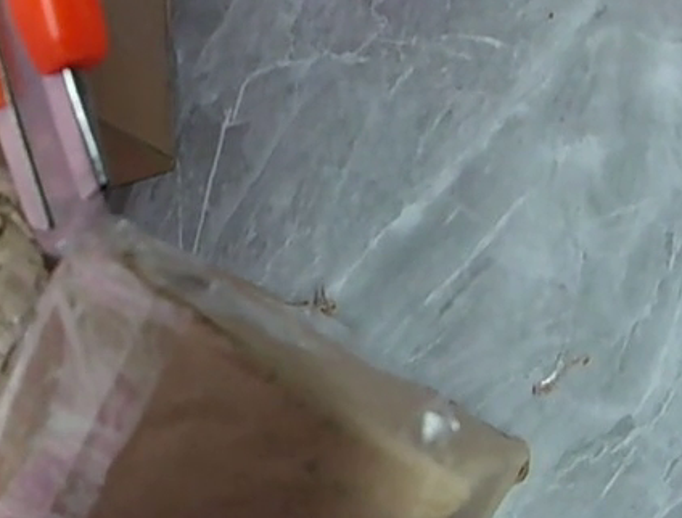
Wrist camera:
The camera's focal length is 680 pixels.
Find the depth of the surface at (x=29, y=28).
About 3.3 inches.
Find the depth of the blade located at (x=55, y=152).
About 3.7 inches.
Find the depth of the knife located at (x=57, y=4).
About 3.3 inches.
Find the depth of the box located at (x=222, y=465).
About 3.5 inches.
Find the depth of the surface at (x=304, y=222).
About 10.6 inches.
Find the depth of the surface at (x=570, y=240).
About 9.1 inches.
